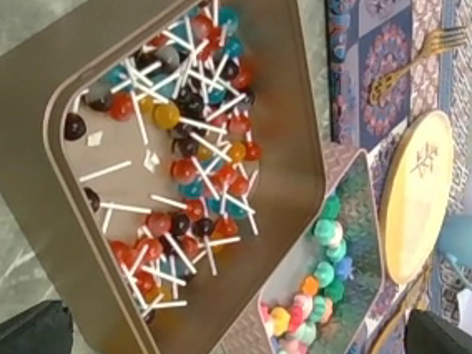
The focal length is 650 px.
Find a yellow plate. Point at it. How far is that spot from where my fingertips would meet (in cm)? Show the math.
Where the fingertips would meet: at (237, 321), depth: about 14.9 cm
Yellow plate: at (422, 165), depth: about 76.3 cm
Forward = object depth - fingertip depth = 76.3 - 14.9 = 61.4 cm
Right of the fingertips: about 19.3 cm
Down from the fingertips: about -10.9 cm
Total distance = sqrt(forward^2 + right^2 + down^2) = sqrt(61.4^2 + 19.3^2 + (-10.9)^2) = 65.3 cm
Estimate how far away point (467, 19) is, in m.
0.803
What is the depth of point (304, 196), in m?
0.452
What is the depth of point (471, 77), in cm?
86.6
